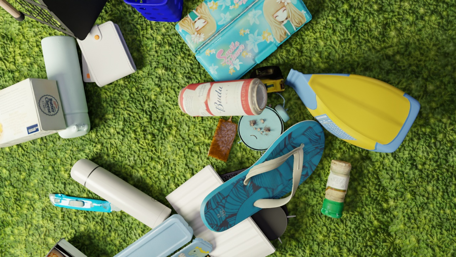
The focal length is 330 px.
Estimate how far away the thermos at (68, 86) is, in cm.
68.6
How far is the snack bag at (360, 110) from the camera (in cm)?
58.6
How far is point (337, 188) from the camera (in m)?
0.628
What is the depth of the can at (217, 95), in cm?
62.6
